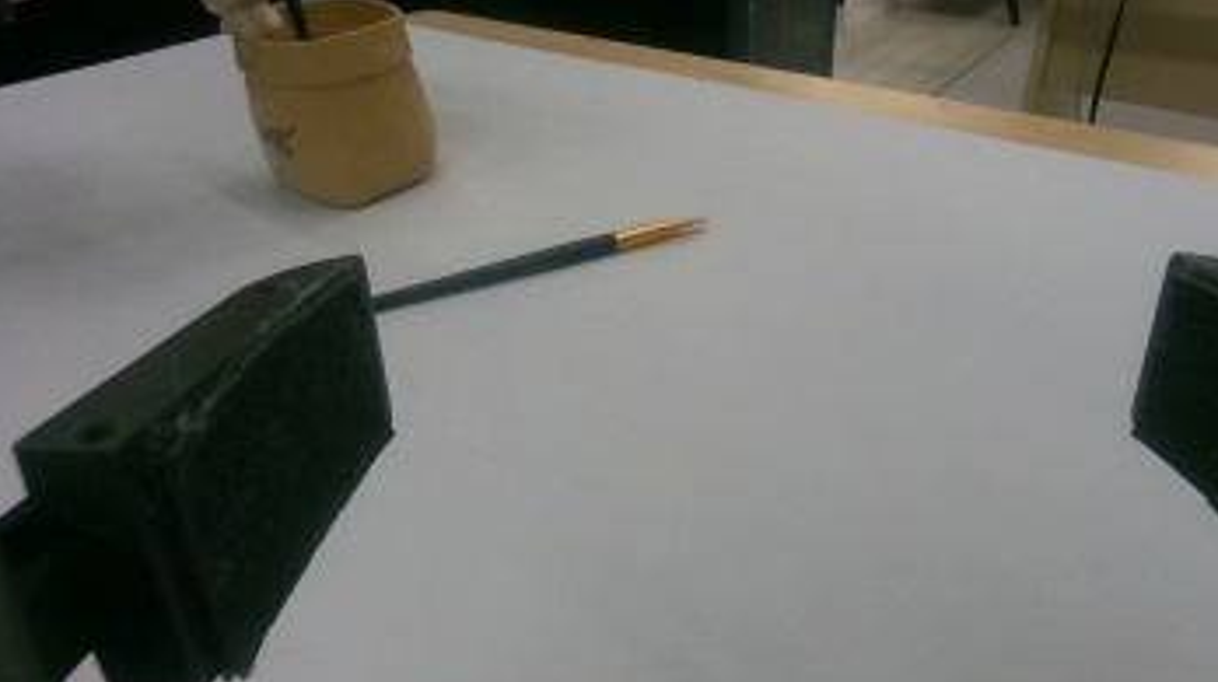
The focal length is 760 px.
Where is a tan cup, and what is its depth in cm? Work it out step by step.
Position in the image: (337, 103)
Endpoints: (257, 124), (419, 77)
Apparent size = √((419 − 257)² + (124 − 77)²) = 169 px
Physical size ≈ 7.3 cm
Depth = focal length × physical size ÷ apparent size = 760 × 7.3 ÷ 169 = 32.8 cm
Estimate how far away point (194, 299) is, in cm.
29.1
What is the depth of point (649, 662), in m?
0.166
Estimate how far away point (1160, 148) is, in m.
0.433
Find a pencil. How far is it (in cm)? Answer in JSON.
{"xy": [586, 250], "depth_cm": 30.5}
